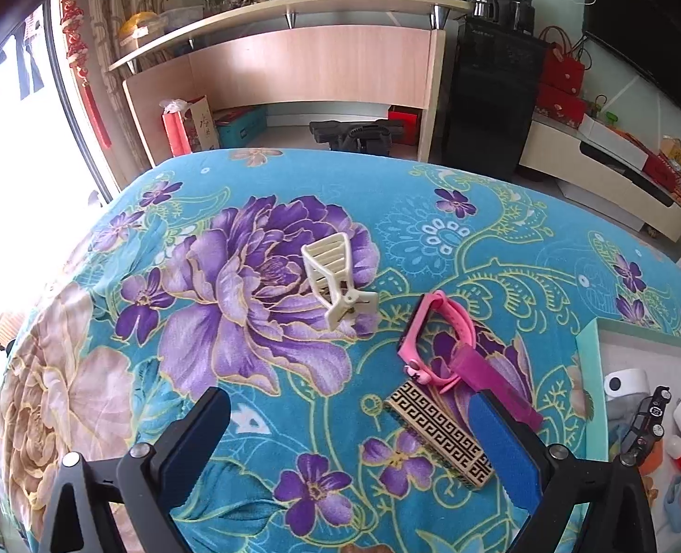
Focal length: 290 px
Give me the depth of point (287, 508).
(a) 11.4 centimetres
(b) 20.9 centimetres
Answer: (a)
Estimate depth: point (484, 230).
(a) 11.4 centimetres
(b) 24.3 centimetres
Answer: (b)
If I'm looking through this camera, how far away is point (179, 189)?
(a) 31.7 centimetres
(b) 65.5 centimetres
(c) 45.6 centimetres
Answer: (a)
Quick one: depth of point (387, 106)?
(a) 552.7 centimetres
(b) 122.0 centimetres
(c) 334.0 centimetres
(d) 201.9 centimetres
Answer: (b)
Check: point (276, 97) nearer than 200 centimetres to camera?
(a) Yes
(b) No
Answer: (a)
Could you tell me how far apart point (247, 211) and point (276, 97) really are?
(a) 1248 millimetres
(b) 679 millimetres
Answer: (a)
